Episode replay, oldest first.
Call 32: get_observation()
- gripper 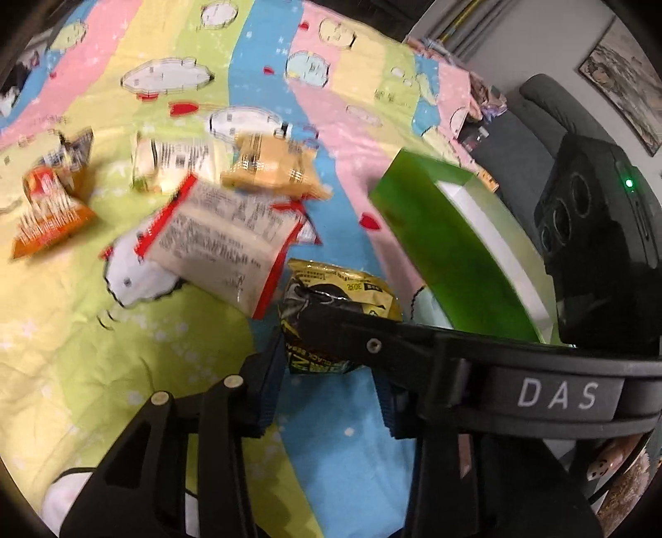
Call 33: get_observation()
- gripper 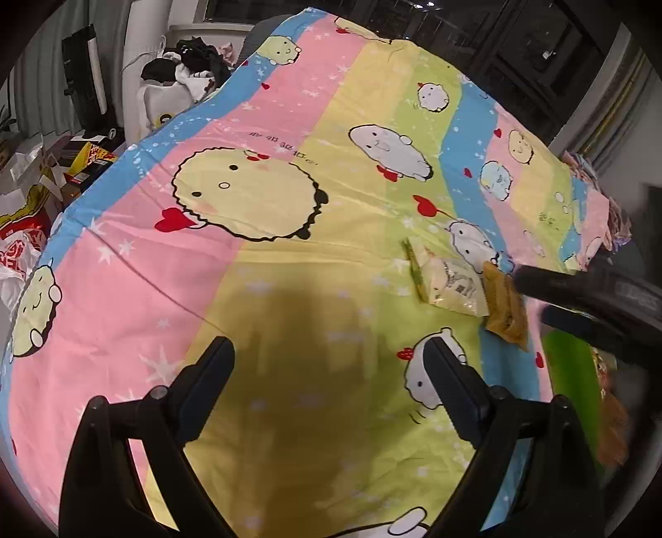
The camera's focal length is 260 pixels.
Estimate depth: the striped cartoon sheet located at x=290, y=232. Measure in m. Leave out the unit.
0.211
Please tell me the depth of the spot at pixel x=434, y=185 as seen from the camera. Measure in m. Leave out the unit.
0.375
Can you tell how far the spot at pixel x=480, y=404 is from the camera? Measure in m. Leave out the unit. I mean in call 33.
0.063
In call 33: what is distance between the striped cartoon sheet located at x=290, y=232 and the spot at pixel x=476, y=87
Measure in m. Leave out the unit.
0.619
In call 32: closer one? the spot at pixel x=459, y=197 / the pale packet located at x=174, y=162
pale packet located at x=174, y=162
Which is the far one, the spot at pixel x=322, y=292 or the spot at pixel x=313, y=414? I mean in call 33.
spot at pixel x=322, y=292
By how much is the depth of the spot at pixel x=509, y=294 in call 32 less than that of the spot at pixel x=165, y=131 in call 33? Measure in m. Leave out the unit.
0.056
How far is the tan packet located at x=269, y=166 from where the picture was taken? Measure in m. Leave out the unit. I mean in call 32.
0.169
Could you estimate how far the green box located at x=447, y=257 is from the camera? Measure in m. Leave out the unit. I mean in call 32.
0.205
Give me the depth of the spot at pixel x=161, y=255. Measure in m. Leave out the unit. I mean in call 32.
0.127
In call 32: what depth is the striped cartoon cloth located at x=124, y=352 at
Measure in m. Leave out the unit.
0.096
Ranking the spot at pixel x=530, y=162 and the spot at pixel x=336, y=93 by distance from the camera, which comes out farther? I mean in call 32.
spot at pixel x=530, y=162
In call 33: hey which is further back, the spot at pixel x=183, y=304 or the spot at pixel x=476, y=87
spot at pixel x=476, y=87
